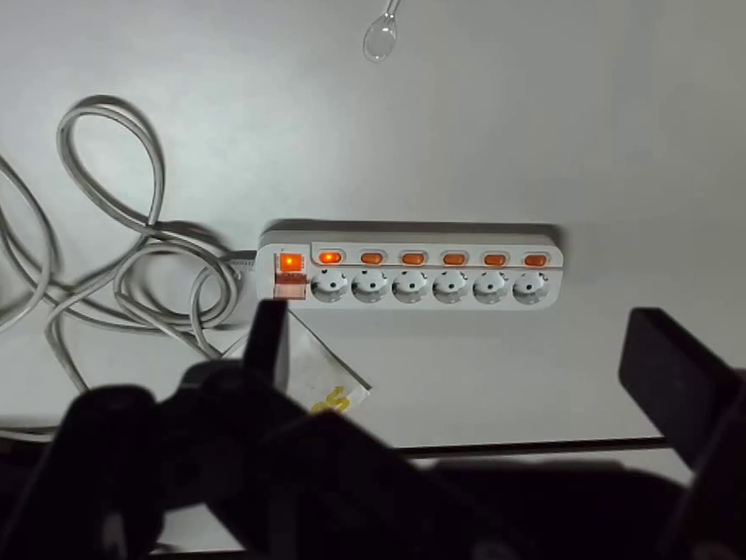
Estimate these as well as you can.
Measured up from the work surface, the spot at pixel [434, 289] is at 32 mm.
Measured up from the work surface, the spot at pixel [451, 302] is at 37 mm.
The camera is 596 mm above the work surface.
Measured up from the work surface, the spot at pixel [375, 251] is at 35 mm.
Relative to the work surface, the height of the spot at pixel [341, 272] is 32 mm.
